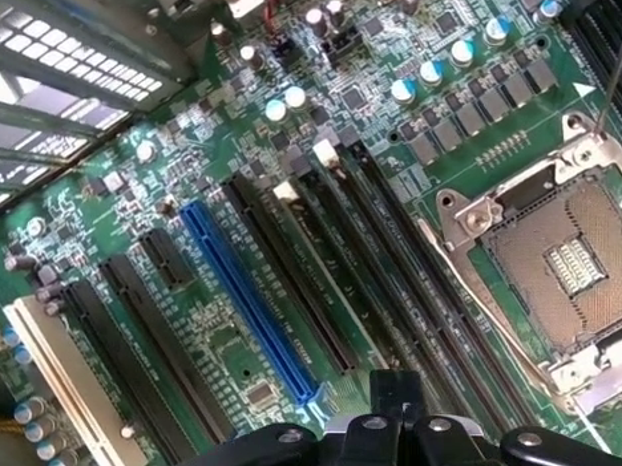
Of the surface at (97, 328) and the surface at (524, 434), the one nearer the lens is the surface at (524, 434).
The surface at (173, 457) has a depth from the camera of 215 millimetres.
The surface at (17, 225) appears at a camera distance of 234 millimetres.
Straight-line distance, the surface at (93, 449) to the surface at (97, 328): 48 millimetres.
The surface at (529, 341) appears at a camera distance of 197 millimetres.
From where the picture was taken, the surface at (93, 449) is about 216 millimetres away.
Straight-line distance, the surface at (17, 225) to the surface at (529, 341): 219 millimetres.
